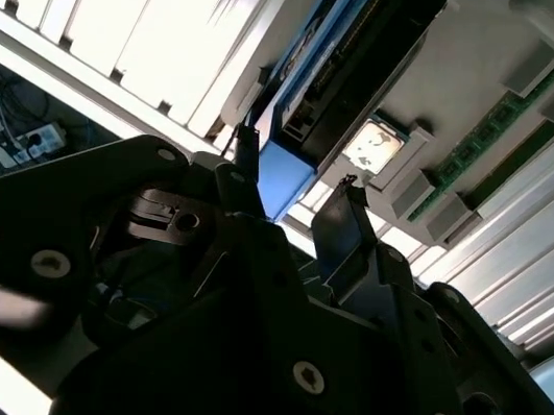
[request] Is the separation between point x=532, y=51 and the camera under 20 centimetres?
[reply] no
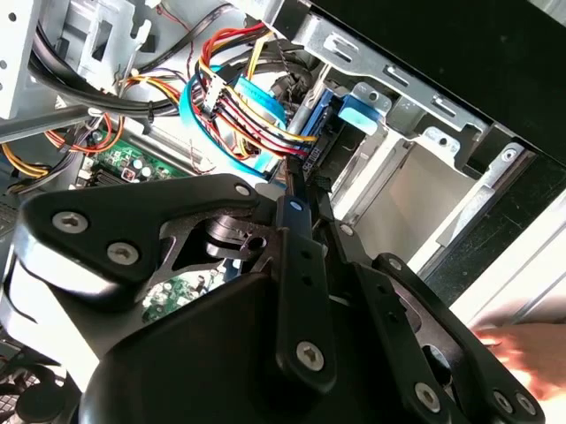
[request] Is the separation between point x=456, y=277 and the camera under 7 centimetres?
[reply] no
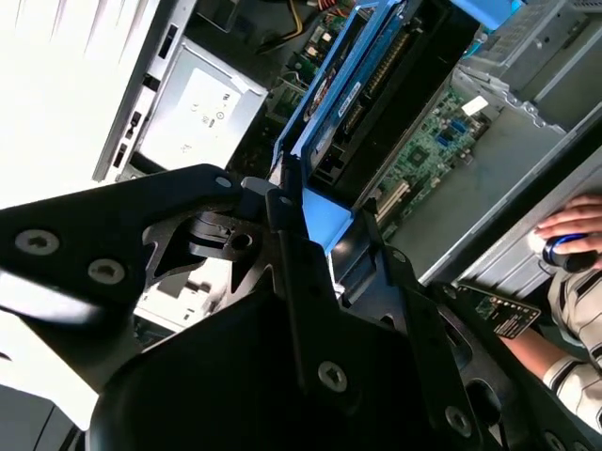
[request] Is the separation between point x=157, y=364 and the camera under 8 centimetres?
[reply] yes
